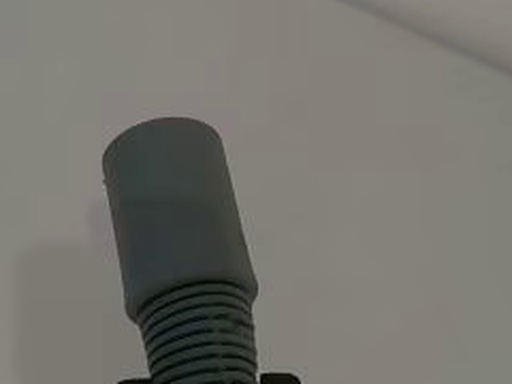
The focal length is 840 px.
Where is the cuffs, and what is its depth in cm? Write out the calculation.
Position in the image: (171, 197)
Edges: (114, 227), (235, 200)
Span in pixels = √((235 − 114)² + (227 − 200)²) = 124 px
Physical span ≈ 2.5 cm
Distance from the camera = focal length × physical span ÷ span in pixels = 840 × 2.5 ÷ 124 = 16.9 cm
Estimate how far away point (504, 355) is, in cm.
29.7
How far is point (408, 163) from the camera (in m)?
0.334
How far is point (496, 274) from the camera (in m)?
0.313
